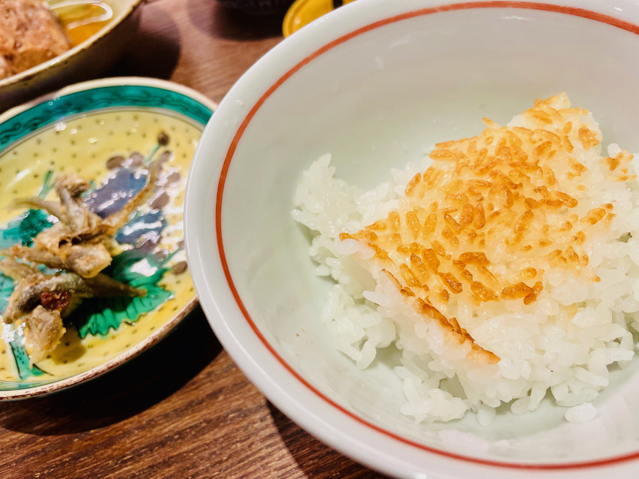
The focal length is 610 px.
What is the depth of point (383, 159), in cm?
15.2
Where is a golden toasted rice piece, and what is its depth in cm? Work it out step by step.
Location: (493, 216)
Edges: (396, 286), (599, 140)
Size in pixels = sqrt((599 - 396)**2 + (286 - 140)**2) = 250 px
Physical size ~ 4.9 cm
Depth = focal length * physical size / size in pixels = 610 * 4.9 / 250 = 12.0 cm
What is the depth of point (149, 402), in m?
0.136
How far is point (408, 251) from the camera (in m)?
0.117
